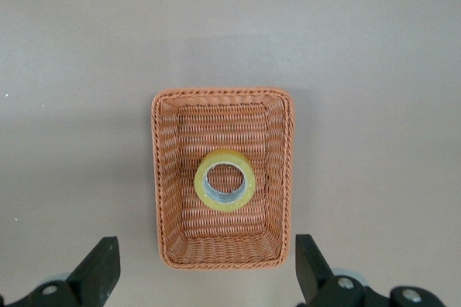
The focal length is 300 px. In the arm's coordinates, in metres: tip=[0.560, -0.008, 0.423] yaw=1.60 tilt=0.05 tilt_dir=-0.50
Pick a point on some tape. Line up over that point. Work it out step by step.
Tape: at (219, 200)
Where the gripper would land: (225, 127)
Offset right in the picture ≈ -0.011 m
Offset up in the picture ≈ -0.133 m
Picture right, in the arm's axes = (cos(yaw), sin(yaw)) = (cos(1.60), sin(1.60)) = (-0.029, 1.000)
Picture up, in the arm's axes = (-sin(yaw), cos(yaw)) = (-1.000, -0.029)
Move = offset right × picture right + offset up × picture up = -0.011 × (-0.029, 1.000) + (-0.133) × (-1.000, -0.029) = (0.133, -0.007) m
Goal = tip + move = (0.560, -0.008) + (0.133, -0.007) = (0.693, -0.015) m
Length of the move = √(0.133² + (-0.007)²) = 0.133 m
Lined up already (within 0.02 m)? 0.133 ≥ 0.02, so no
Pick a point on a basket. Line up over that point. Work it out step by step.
Basket: at (195, 121)
Where the gripper would land: (225, 127)
Offset right in the picture ≈ -0.057 m
Offset up in the picture ≈ 0.014 m
Picture right, in the arm's axes = (cos(yaw), sin(yaw)) = (cos(1.60), sin(1.60)) = (-0.029, 1.000)
Picture up, in the arm's axes = (-sin(yaw), cos(yaw)) = (-1.000, -0.029)
Move = offset right × picture right + offset up × picture up = -0.057 × (-0.029, 1.000) + 0.014 × (-1.000, -0.029) = (-0.012, -0.057) m
Goal = tip + move = (0.560, -0.008) + (-0.012, -0.057) = (0.548, -0.065) m
Length of the move = √((-0.012)² + (-0.057)²) = 0.058 m
Lined up already (within 0.02 m)? 0.058 ≥ 0.02, so no
